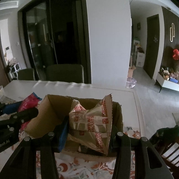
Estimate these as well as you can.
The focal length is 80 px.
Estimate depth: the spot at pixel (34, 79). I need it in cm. 71.9 cm
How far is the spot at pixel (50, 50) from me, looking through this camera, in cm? 137.6 cm
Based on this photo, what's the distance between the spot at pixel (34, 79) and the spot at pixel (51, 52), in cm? 93.2 cm
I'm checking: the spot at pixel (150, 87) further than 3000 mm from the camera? No
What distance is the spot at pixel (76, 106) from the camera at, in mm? 110 mm
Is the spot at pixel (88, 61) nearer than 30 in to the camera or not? No
